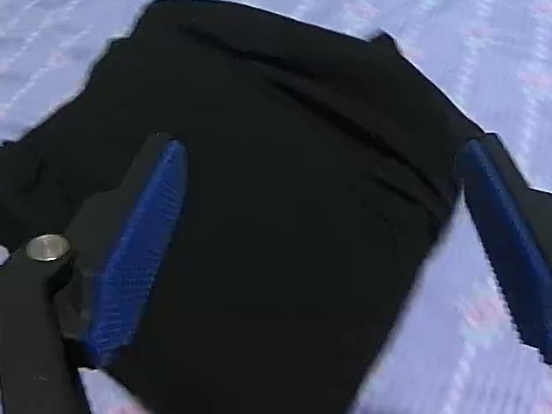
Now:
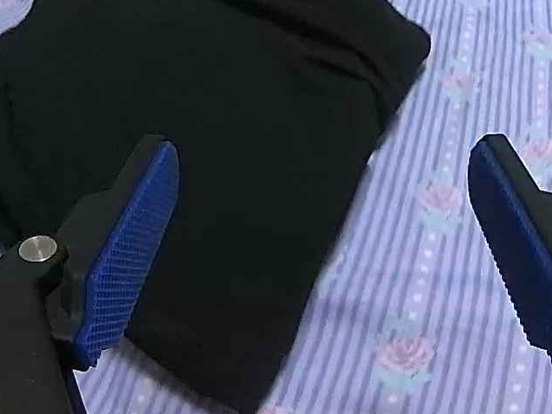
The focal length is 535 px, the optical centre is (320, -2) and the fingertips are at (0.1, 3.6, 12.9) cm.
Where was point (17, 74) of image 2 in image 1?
[75, 159]
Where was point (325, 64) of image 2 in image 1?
[382, 182]
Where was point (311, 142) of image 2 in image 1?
[363, 259]
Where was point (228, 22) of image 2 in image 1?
[288, 117]
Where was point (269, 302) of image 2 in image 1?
[313, 410]
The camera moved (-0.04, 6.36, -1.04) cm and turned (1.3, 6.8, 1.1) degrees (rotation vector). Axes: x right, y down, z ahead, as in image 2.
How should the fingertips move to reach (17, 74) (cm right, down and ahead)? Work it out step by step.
In image 1: (75, 159)
Lens distortion: too large to triangulate
Estimated depth ≈ 29.4 cm
Right of the camera ≈ -19.0 cm
Down from the camera ≈ 4.8 cm
From the fingertips = (right, down, depth) - fingertips = (-19.0, 4.8, 29.4) - (0.1, 3.6, 12.9) = (-19.1, 1.2, 16.5) cm
Between the fingers? no
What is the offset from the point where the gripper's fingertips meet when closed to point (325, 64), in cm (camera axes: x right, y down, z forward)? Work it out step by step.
In image 1: (382, 182)
Lens distortion: small
Corrected for the turn = (382, 182) rotated by (-1.3, -6.8, -1.1) degrees = (322, 194)
Disparity in y = 194 - 64 = 130 px
Pixels from centre = 194 - (-2) = 196 px
Depth = (focal length × move down - pixels from centre × move ahead) / disparity = (535 × 6.36 - 196 × (-1.04)) / 130 = (3402.6 - (-203.84)) / 130 = 3606.44 / 130 = 27.7 cm
Right of the camera = (x - centre x) × depth / focal length = (325 - 320) × 27.7 / 535 = 0.3 cm
Down from the camera = (y - centre y) × depth / focal length = (64 - (-2)) × 27.7 / 535 = 3.4 cm
From the fingertips = (right, down, depth) - fingertips = (0.3, 3.4, 27.7) - (0.1, 3.6, 12.9) = (0.2, -0.2, 14.8) cm
Between the fingers? no
